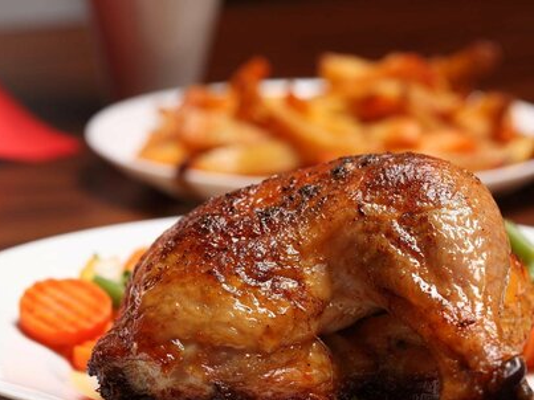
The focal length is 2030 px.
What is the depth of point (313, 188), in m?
0.66
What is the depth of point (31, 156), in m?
1.05
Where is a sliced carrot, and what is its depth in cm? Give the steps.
Position in the image: (64, 311)
Edges: (20, 314), (111, 310)
Apparent span = √((111 - 20)² + (314 - 310)²) = 91 px
True span ≈ 3.3 cm
Distance from the camera = focal length · true span / apparent span = 2030 · 3.3 / 91 = 73.6 cm
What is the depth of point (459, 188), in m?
0.65
